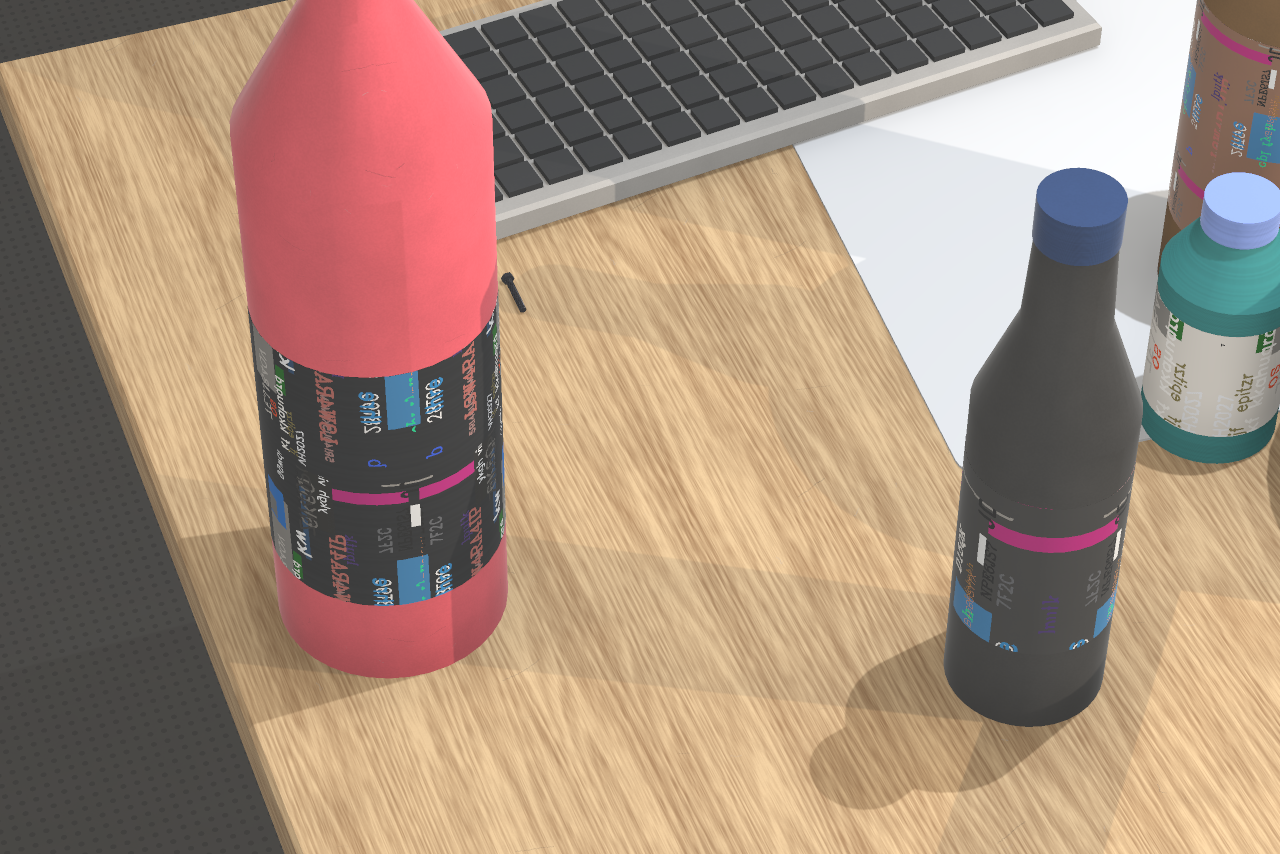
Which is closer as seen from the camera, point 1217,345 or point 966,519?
point 966,519

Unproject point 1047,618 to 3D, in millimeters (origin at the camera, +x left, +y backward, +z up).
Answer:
(-146, -1210, -68)

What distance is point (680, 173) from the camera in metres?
1.466

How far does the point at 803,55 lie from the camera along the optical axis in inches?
59.35

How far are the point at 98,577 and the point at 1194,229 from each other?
113.7 centimetres

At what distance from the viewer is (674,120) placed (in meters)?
1.474

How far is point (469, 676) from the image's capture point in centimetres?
126.7

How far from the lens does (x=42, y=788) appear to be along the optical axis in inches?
84.06

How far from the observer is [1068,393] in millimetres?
1144

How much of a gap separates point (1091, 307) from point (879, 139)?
37.9cm

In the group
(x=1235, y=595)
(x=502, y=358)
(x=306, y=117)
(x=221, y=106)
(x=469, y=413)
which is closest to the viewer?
(x=306, y=117)

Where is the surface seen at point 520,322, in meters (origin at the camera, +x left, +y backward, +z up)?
(0.050, -1.408, 0.043)

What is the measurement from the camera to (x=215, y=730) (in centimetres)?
217.0

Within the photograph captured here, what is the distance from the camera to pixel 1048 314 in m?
1.130

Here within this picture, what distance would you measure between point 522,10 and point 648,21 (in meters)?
0.058

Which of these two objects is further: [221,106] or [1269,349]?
[221,106]

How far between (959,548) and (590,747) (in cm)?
15.4
